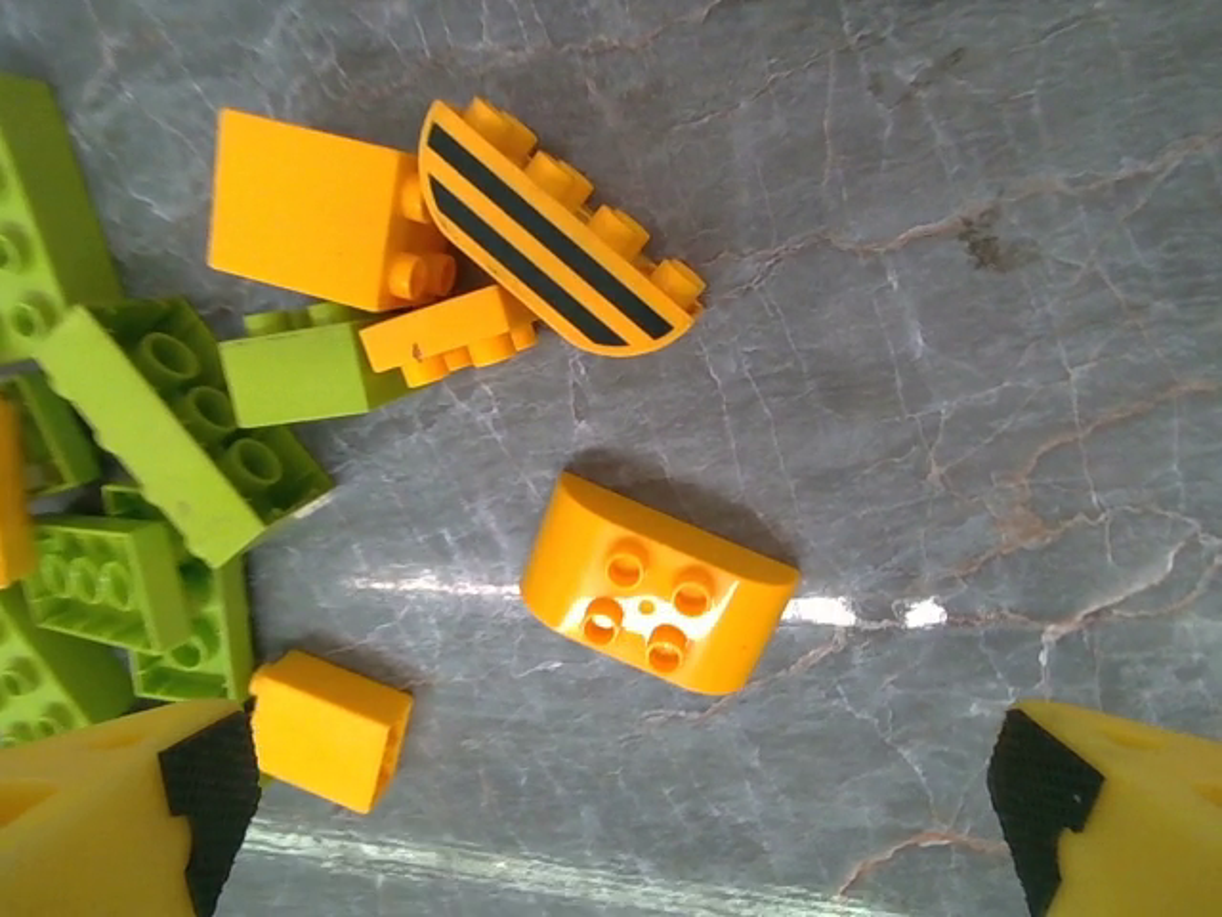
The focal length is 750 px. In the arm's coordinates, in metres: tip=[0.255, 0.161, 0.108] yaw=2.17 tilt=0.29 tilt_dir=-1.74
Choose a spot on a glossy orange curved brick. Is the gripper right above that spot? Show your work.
Glossy orange curved brick: pixel (659, 608)
Where the gripper would land: (702, 504)
Gap right in the image ≈ -0.007 m
Gap up in the image ≈ -0.019 m
Image right, in the arm's axes = (cos(yaw), sin(yaw)) = (cos(2.17), sin(2.17)) = (-0.564, 0.826)
Image up, in the arm's axes = (-sin(yaw), cos(yaw)) = (-0.826, -0.564)
Move = gap right * image right + gap up * image up = -0.007 * (-0.564, 0.826) + (-0.019) * (-0.826, -0.564) = (0.020, 0.005) m
Goal = tip + move = (0.255, 0.161) + (0.020, 0.005) = (0.275, 0.166) m
Distance to move = sqrt(0.020^2 + 0.005^2) = 0.021 m
Lined up (within 0.02 m)? 0.021 >= 0.02, so no
